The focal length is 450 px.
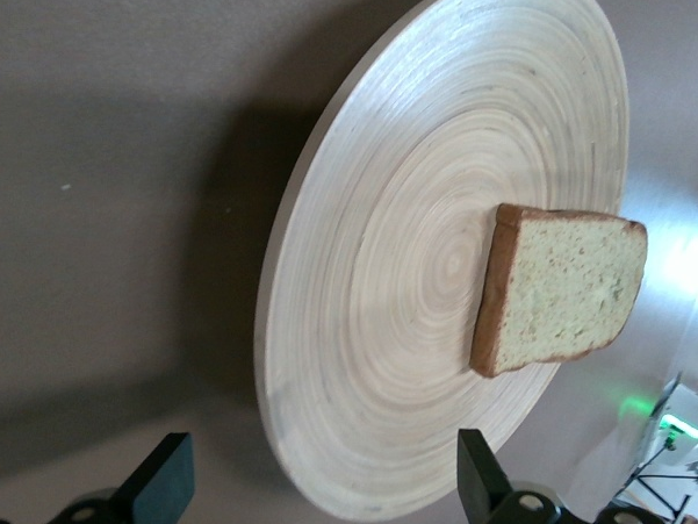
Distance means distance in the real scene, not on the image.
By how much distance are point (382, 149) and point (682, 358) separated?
1.207 metres

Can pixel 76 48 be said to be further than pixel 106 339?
No

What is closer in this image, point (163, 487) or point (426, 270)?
point (163, 487)

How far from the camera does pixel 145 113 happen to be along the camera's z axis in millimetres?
151

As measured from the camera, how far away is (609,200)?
332 millimetres

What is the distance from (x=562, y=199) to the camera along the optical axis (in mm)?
316

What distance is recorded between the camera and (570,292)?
31.0 cm

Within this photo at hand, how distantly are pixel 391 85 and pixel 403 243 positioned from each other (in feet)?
0.294

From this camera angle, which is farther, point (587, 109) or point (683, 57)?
point (683, 57)

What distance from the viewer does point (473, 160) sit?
0.251 metres

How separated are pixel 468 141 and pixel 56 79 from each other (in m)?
0.184

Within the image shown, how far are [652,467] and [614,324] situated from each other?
40.35 inches

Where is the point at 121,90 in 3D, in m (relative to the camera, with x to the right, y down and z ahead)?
(-0.072, -0.055, 0.144)

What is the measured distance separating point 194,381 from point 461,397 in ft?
0.626

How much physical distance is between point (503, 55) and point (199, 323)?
0.189m

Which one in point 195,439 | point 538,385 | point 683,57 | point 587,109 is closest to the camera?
point 195,439

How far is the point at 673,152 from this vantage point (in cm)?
51.6

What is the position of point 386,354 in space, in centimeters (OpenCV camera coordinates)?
(2.1, 5.2, 25.2)

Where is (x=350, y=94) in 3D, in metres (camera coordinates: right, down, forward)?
(0.000, -0.055, 0.148)

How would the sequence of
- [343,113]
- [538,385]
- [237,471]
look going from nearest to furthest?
[343,113] → [237,471] → [538,385]

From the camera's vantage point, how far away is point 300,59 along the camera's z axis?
0.182 m

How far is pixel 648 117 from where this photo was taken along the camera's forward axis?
0.435 m

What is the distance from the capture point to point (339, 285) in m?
0.204
